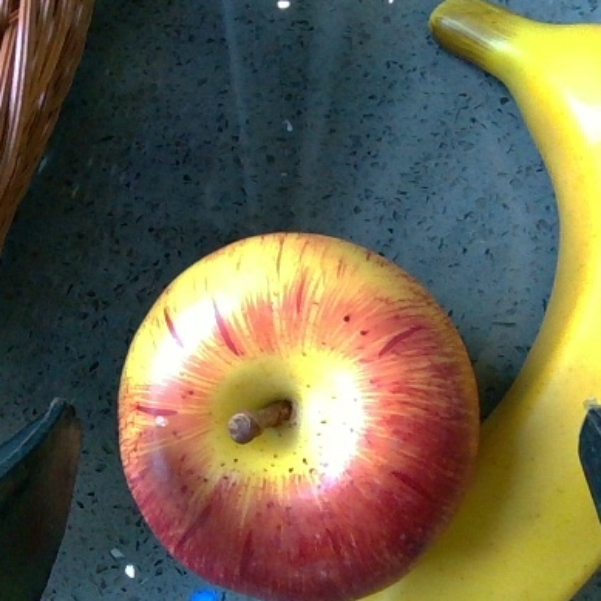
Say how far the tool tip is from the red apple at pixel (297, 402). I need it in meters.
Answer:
The fingertips are 0.012 m from the red apple at pixel (297, 402).
